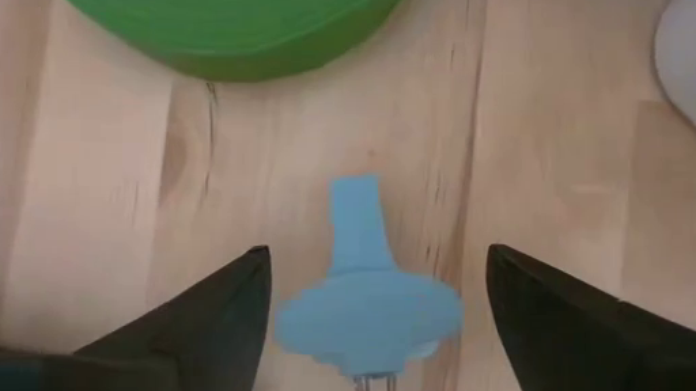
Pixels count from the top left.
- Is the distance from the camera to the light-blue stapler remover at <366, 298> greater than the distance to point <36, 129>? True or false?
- false
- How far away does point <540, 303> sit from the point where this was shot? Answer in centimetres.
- 8.1 cm
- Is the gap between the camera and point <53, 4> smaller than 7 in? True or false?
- true
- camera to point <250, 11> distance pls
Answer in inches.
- 4.2 in
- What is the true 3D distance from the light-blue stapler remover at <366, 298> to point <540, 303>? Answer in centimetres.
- 3.2 cm
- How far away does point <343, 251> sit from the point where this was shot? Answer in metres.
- 0.093 m
